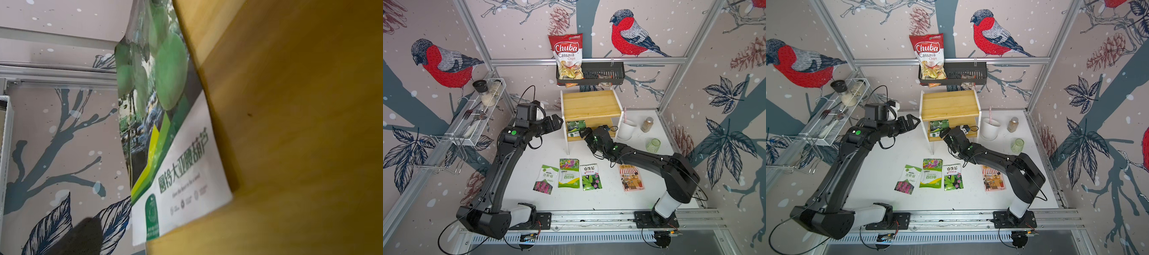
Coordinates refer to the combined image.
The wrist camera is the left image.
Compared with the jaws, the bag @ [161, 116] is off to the left.
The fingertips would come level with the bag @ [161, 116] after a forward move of 6.1 centimetres.
